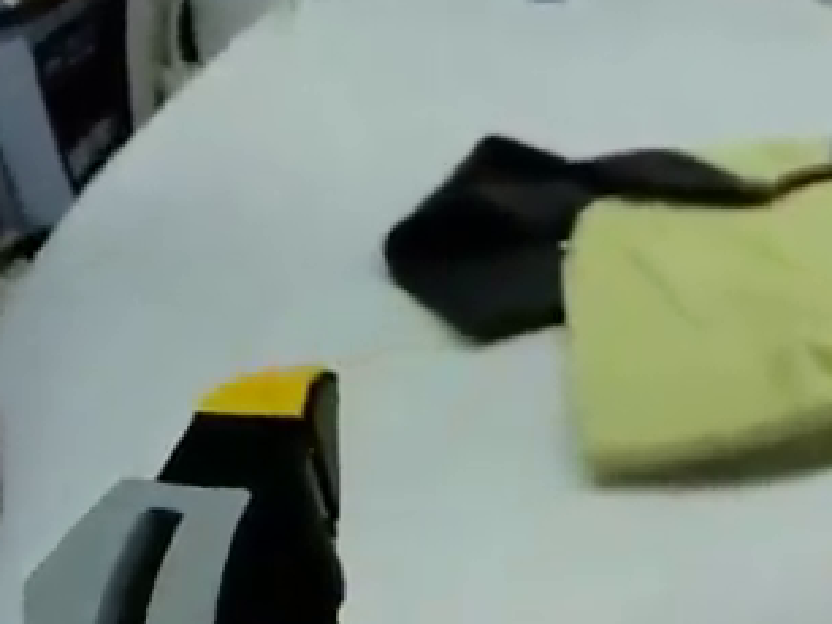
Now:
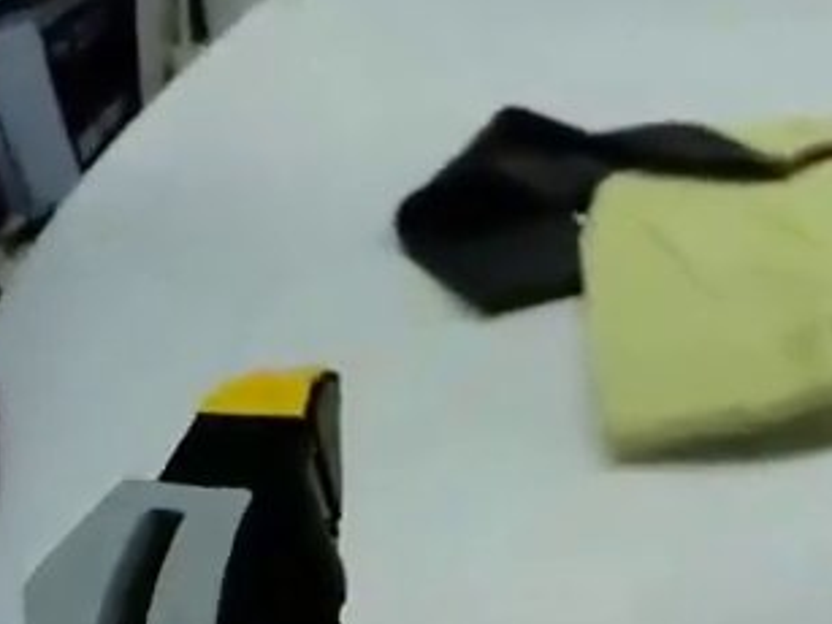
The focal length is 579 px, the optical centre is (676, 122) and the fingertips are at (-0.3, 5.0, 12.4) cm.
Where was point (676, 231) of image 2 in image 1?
[659, 258]
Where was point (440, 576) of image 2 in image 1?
[432, 598]
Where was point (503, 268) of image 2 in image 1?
[487, 295]
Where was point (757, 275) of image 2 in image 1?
[739, 300]
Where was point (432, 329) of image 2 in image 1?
[419, 357]
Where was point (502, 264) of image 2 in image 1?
[487, 292]
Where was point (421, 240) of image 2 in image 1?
[407, 268]
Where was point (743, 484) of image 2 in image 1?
[728, 506]
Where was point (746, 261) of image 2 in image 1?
[729, 287]
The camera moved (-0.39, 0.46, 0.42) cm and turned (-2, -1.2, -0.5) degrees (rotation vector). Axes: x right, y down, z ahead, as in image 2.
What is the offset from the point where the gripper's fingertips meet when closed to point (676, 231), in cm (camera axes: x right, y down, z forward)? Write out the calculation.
In image 1: (659, 258)
Lens distortion: small
Corrected for the turn = (659, 258) rotated by (2, 1.2, 0.5) degrees = (670, 237)
Shift in x = 670 − 676 = -6 px, too small to triangulate
Depth ≈ 35.7 cm
Right of the camera ≈ 0.0 cm
Down from the camera ≈ 6.9 cm
Offset = (right, down, depth) − fingertips = (0.0, 6.9, 35.7) − (-0.3, 5.0, 12.4) = (0.3, 1.9, 23.3) cm
Between the fingers? no
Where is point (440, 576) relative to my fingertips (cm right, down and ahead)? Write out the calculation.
In image 1: (432, 598)
Lens distortion: too large to triangulate
Depth ≈ 15.5 cm
Right of the camera ≈ -9.0 cm
Down from the camera ≈ 17.3 cm
Offset = (right, down, depth) − fingertips = (-9.0, 17.3, 15.5) − (-0.3, 5.0, 12.4) = (-8.7, 12.3, 3.1) cm
Between the fingers? no
